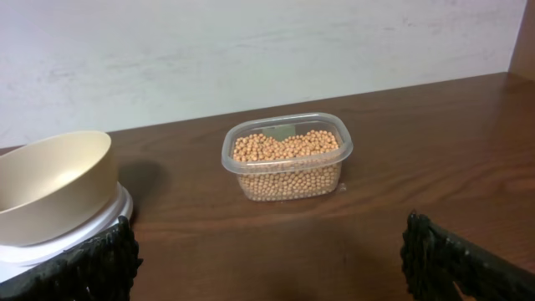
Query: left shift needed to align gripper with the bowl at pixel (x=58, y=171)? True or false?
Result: true
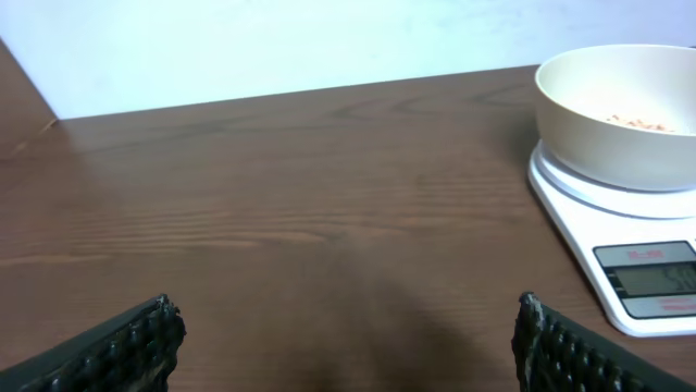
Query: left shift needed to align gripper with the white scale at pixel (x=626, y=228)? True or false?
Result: false
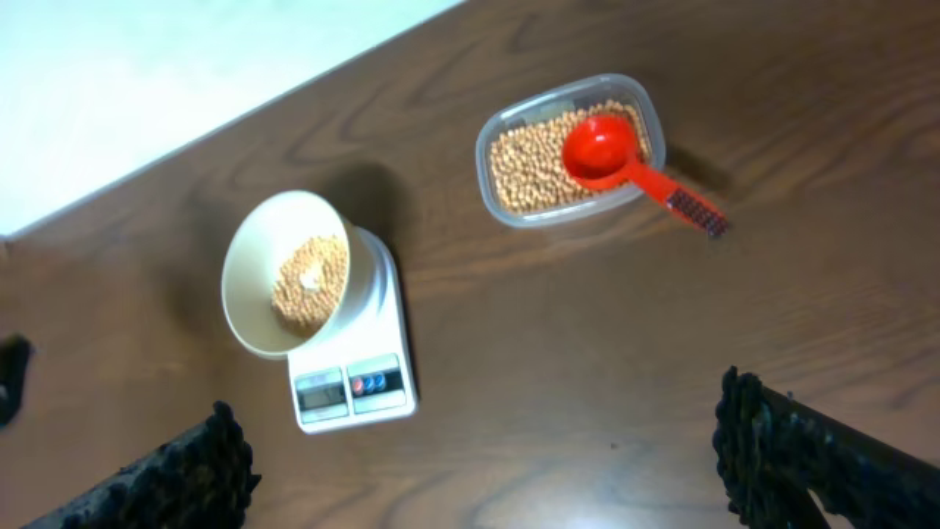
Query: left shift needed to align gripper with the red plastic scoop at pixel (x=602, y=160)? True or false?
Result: false
